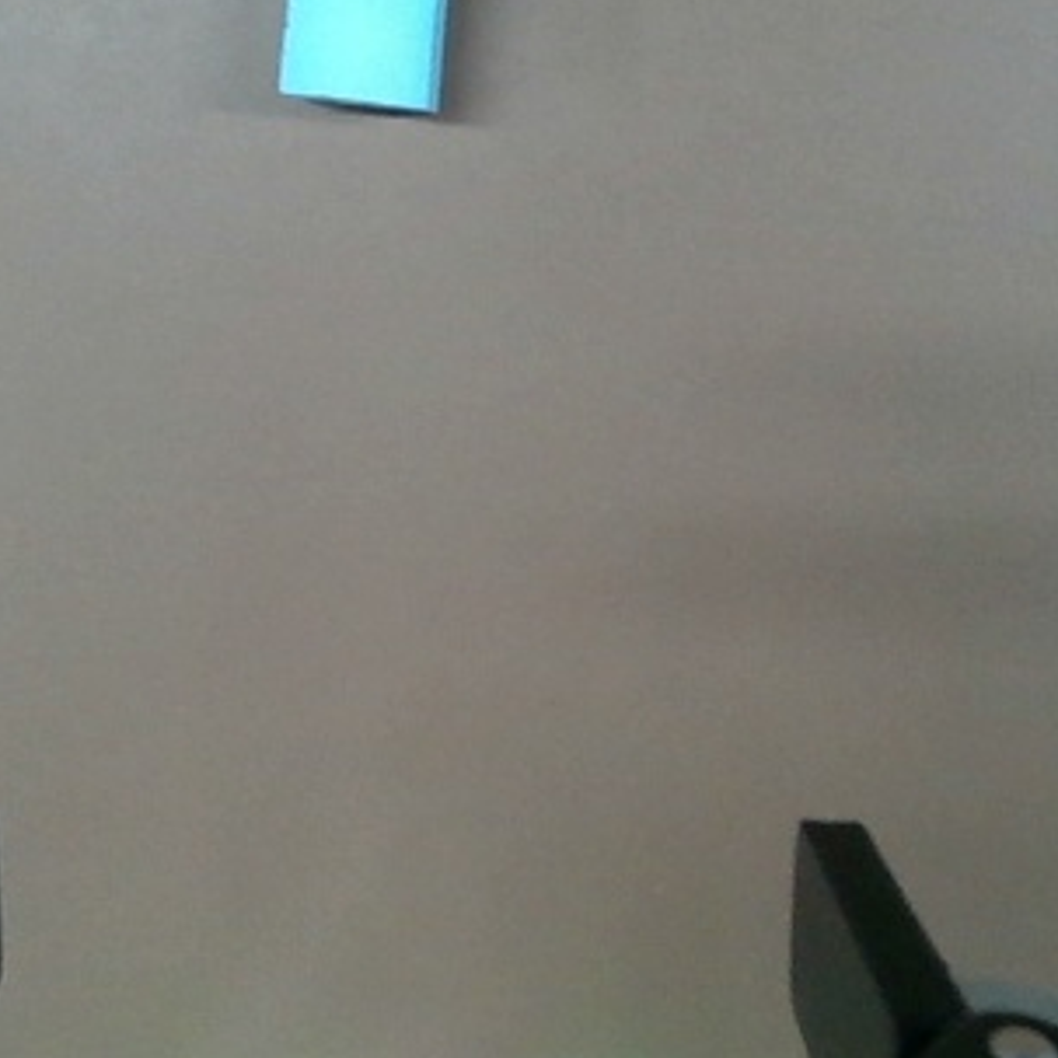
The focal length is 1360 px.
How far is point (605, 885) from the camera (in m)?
0.672
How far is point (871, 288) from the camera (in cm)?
61.9
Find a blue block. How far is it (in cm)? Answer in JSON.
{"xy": [368, 19], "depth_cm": 54.8}
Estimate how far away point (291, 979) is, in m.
0.687
